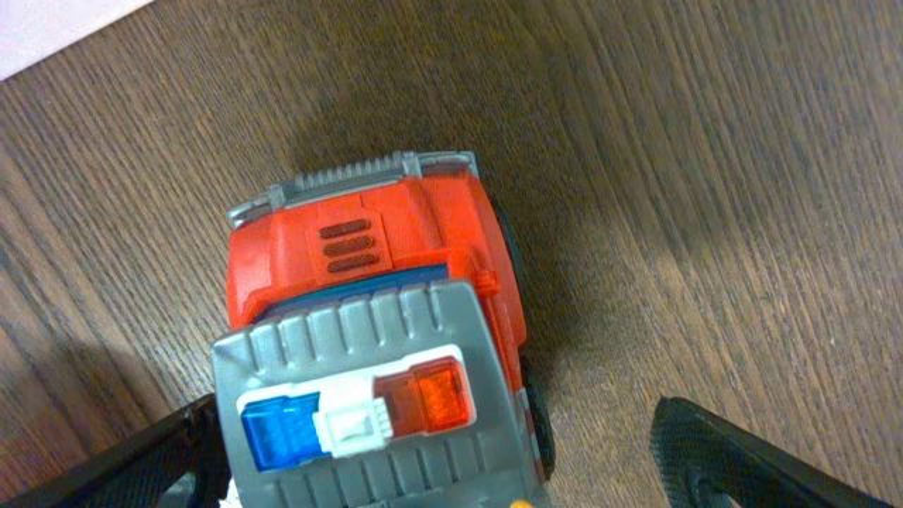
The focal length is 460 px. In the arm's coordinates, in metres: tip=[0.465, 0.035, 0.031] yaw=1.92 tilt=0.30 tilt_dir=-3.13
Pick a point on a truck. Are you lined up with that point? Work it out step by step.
Truck: pixel (381, 407)
Where the gripper would land: (433, 349)
Gap right in the picture ≈ -0.011 m
Gap up in the picture ≈ 0.019 m (measured parallel to the ground, though from here the point appears below the landing spot)
Picture right, in the arm's axes = (cos(yaw), sin(yaw)) = (cos(1.92), sin(1.92)) = (-0.342, 0.940)
Picture up, in the arm's axes = (-sin(yaw), cos(yaw)) = (-0.940, -0.342)
Move = gap right · picture right + gap up · picture up = -0.011 · (-0.342, 0.940) + 0.019 · (-0.940, -0.342) = (-0.014, -0.017) m
Goal = tip + move = (0.465, 0.035) + (-0.014, -0.017) = (0.451, 0.018) m
Length of the move = √((-0.014)² + (-0.017)²) = 0.022 m
Lined up (within 0.02 m)? 0.022 ≥ 0.02, so no
